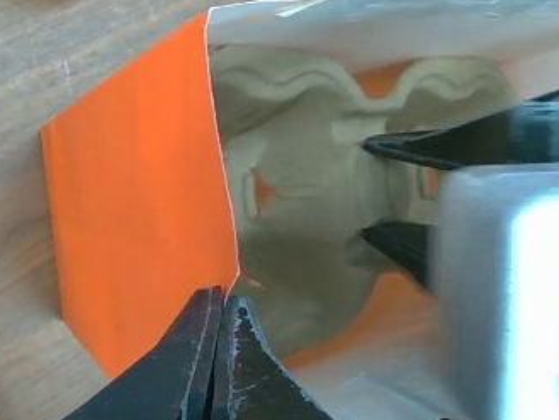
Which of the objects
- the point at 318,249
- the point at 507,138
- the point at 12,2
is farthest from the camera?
the point at 12,2

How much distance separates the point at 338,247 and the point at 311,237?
0.012 meters

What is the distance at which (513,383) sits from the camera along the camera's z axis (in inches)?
3.76

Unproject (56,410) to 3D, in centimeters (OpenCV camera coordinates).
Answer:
(-12.7, 11.4, 37.6)

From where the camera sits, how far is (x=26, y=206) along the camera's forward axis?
1.204ft

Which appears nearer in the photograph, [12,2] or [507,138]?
[507,138]

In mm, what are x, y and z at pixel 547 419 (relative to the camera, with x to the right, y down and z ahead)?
(38, 30, 96)

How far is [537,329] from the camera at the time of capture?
94mm

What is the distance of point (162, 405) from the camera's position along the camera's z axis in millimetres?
84

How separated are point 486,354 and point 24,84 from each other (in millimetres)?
331

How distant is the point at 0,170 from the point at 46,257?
55 millimetres

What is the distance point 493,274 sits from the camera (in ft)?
0.319

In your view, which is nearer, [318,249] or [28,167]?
[318,249]

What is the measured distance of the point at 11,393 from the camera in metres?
0.364

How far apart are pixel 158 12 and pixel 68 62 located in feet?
0.210

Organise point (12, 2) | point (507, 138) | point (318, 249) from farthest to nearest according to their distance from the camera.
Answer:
point (12, 2), point (318, 249), point (507, 138)

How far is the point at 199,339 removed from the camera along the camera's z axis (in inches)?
4.32

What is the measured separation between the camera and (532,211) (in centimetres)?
9.1

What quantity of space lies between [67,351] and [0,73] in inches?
6.33

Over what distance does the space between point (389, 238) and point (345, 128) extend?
0.048 metres

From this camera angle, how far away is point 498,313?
96 mm

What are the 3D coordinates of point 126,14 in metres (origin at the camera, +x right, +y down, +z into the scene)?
(-0.092, -0.117, 0.392)

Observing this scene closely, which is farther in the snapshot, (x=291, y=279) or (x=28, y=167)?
(x=28, y=167)
